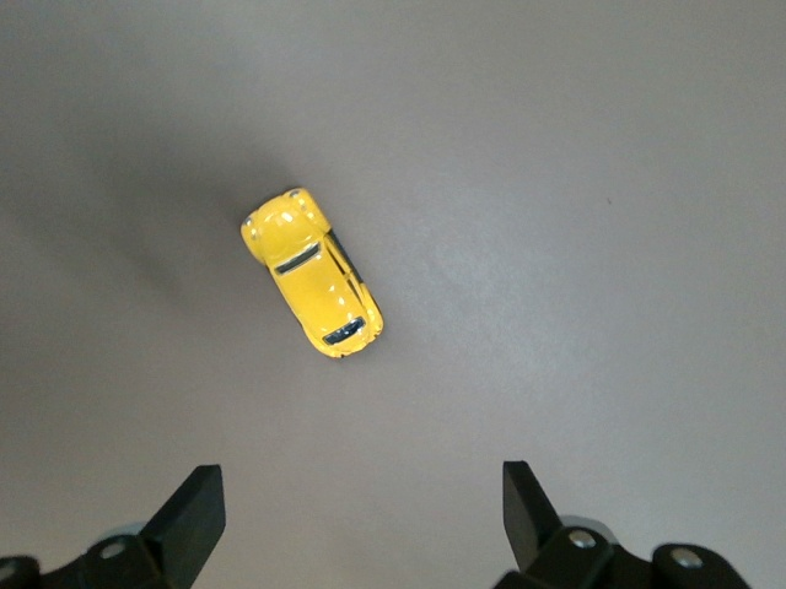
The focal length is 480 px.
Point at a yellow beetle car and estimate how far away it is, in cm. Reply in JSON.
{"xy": [287, 233], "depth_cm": 25.6}
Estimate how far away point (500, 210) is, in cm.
29.5
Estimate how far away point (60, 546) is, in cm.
31.1
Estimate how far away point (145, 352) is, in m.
0.291
